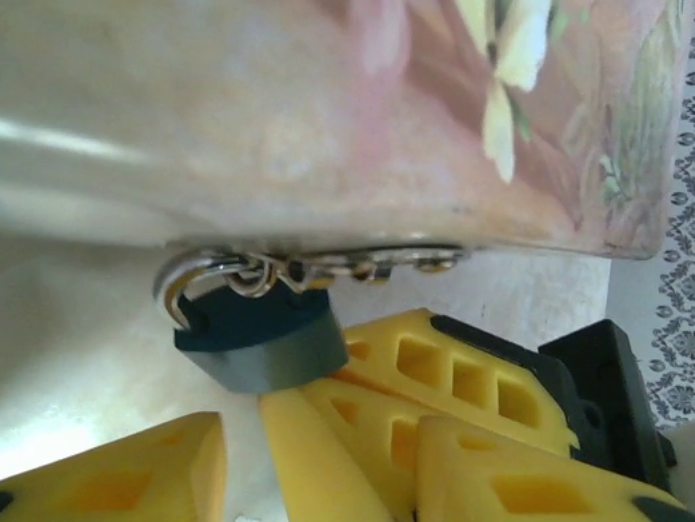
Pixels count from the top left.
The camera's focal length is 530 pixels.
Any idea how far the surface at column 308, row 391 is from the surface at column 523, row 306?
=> Approx. 25.5 centimeters.
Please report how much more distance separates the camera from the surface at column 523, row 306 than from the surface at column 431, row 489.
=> Approx. 24.7 centimeters.
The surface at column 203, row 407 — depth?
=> Approx. 13.4 centimeters.
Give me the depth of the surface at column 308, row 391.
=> Approx. 10.2 centimeters.
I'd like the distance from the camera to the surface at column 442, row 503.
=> Approx. 7.7 centimeters.
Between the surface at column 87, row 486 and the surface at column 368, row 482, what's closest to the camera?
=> The surface at column 87, row 486.
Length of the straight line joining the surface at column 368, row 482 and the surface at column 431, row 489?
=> Approx. 1.5 centimeters.
